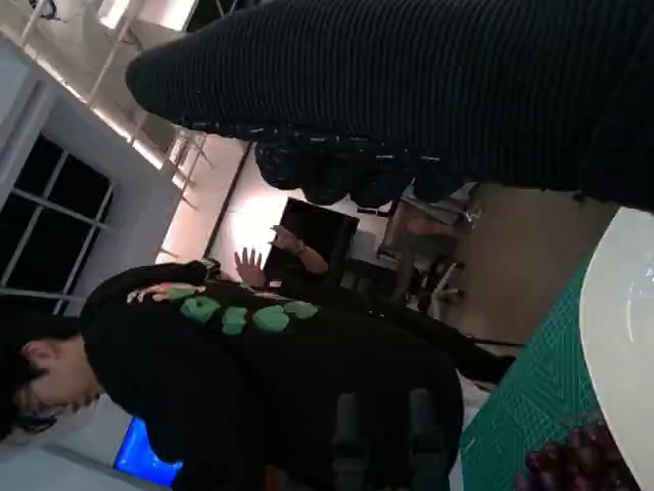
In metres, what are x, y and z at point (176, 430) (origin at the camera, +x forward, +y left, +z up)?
(0.450, 0.165, -0.205)

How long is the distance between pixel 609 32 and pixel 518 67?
11mm

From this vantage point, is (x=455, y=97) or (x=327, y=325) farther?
(x=327, y=325)

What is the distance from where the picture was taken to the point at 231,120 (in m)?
0.086

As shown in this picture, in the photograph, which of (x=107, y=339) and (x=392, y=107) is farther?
(x=107, y=339)

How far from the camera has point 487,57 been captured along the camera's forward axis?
6.2 cm

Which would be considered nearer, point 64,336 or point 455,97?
point 455,97

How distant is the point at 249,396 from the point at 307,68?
46.1 cm

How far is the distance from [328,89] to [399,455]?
0.472 m

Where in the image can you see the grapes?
(572, 461)

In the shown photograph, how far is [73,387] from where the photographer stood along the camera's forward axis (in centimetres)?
60.9

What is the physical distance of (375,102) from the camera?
71 mm

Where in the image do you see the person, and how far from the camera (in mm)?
(257,358), 515 mm

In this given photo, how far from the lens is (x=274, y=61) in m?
0.078

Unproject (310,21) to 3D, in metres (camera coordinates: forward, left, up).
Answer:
(0.076, 0.003, 0.041)

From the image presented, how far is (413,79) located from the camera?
68mm

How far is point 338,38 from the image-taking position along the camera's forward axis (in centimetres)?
7.3

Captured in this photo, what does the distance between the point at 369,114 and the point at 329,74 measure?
0.010 metres

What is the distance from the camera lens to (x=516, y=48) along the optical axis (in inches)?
2.39
